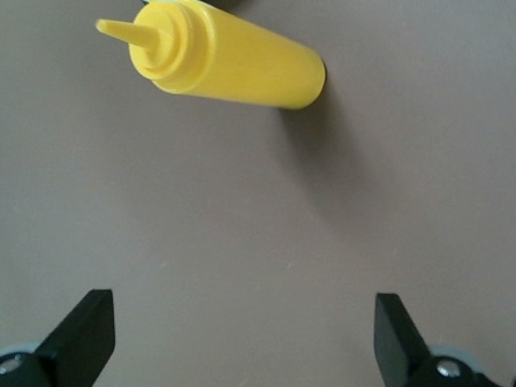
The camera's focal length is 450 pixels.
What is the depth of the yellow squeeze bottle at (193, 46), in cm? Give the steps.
Actual span ≈ 4.9 cm
Edges: (165, 91), (218, 9)
Span in pixels = sqrt((218 - 165)^2 + (91 - 9)^2) = 98 px
Depth = focal length * actual span / span in pixels = 450 * 4.9 / 98 = 22.5 cm
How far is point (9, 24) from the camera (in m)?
0.530
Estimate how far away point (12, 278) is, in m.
0.518
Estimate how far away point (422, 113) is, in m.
0.294
